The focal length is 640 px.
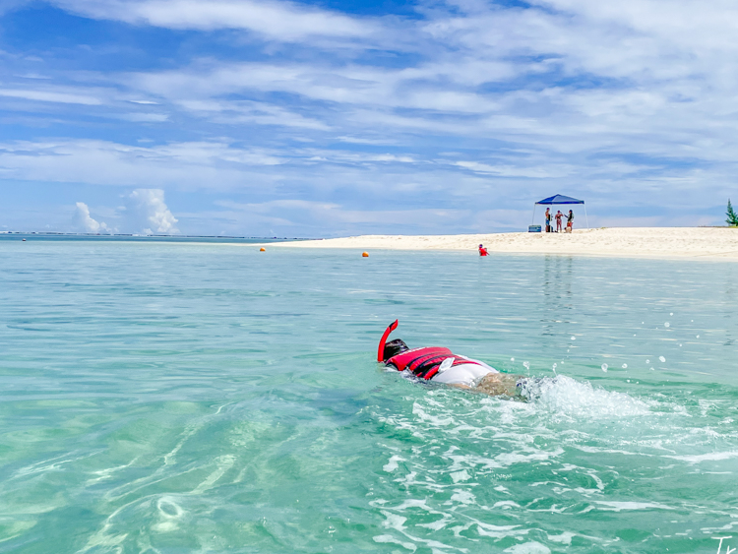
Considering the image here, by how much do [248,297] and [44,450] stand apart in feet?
44.0

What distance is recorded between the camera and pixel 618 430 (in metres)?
6.60

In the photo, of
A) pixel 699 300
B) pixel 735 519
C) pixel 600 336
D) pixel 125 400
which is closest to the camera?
pixel 735 519

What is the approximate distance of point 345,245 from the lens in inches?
2687

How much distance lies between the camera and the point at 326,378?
30.3ft

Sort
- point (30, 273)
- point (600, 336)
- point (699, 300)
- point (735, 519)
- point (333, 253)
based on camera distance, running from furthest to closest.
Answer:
point (333, 253) → point (30, 273) → point (699, 300) → point (600, 336) → point (735, 519)

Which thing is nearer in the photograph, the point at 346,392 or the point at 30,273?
the point at 346,392

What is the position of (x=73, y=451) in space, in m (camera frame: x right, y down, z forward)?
(-2.79, 1.65, 6.25)

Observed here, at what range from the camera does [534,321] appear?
14.6 m

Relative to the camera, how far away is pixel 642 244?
48.5 metres

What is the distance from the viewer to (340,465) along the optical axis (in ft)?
18.9

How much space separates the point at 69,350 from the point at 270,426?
5.83 metres

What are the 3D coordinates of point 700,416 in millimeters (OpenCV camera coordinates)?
(3765, 1591, 7067)

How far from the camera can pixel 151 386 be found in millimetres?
8729

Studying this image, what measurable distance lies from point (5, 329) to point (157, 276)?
15091 millimetres

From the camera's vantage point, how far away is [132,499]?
5139mm

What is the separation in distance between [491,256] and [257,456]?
41.8 m

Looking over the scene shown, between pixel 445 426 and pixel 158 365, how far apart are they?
5.15m

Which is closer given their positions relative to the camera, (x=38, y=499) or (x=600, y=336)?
(x=38, y=499)

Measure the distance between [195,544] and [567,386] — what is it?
4.73 m

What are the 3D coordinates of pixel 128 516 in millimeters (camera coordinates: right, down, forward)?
(-1760, 1756, 4841)

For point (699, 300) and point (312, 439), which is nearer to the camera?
point (312, 439)

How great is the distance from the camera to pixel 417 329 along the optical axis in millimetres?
13730
